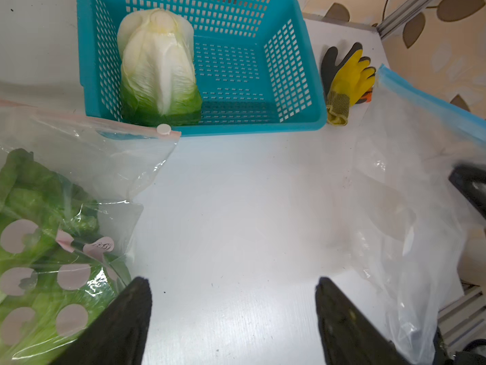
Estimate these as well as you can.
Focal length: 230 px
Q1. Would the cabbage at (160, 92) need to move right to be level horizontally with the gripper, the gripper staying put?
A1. yes

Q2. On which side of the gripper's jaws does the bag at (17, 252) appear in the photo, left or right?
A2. left

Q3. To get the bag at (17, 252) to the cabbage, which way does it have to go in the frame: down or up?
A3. up

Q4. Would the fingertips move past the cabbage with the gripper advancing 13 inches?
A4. yes

